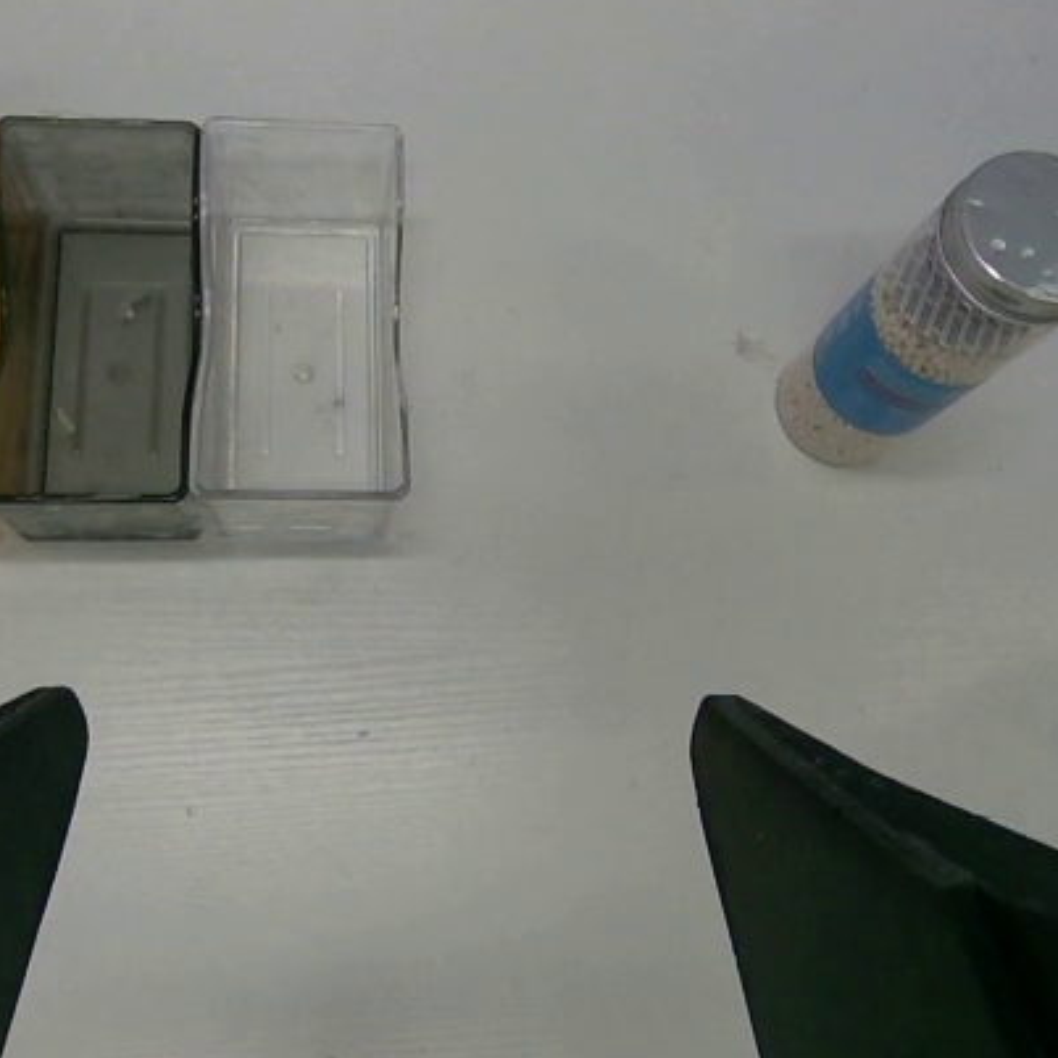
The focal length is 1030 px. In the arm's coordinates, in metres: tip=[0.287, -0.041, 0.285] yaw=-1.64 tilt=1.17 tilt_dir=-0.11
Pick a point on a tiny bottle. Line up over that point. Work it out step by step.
Tiny bottle: at (1025, 246)
Going straight down, the gripper lands at: (344, 827)
Offset right in the picture ≈ 0.209 m
Offset up in the picture ≈ 0.173 m
Picture right, in the arm's axes = (cos(yaw), sin(yaw)) = (cos(-1.64), sin(-1.64)) = (-0.069, -0.998)
Picture up, in the arm's axes = (-sin(yaw), cos(yaw)) = (0.998, -0.069)
Move = offset right · picture right + offset up · picture up = 0.209 · (-0.069, -0.998) + 0.173 · (0.998, -0.069) = (0.158, -0.221) m
Goal = tip + move = (0.287, -0.041) + (0.158, -0.221) = (0.445, -0.262) m
Length of the move = √(0.158² + (-0.221)²) = 0.272 m
Lined up to begin with (within 0.02 m)? 0.272 ≥ 0.02, so no
